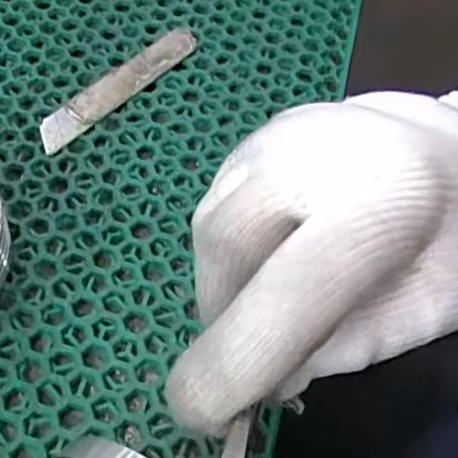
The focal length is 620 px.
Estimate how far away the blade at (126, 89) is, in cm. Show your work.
Edge pixels: (42, 141), (192, 31)
Real span ≈ 9.1 cm
Apparent span = √((192 - 42)² + (141 - 31)²) = 186 px
Depth = focal length · real span / apparent span = 620 · 9.1 / 186 = 30.3 cm
